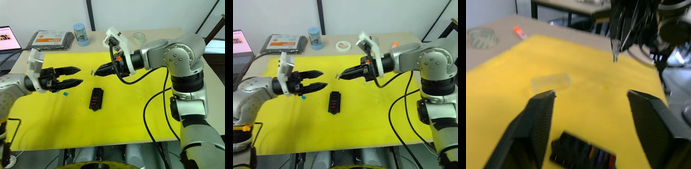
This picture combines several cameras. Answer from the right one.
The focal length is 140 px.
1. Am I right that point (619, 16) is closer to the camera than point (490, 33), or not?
Yes.
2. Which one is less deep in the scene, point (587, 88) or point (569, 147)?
point (569, 147)
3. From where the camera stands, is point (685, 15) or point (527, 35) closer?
point (685, 15)
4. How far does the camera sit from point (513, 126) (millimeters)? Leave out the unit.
59
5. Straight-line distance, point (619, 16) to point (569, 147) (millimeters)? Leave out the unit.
179
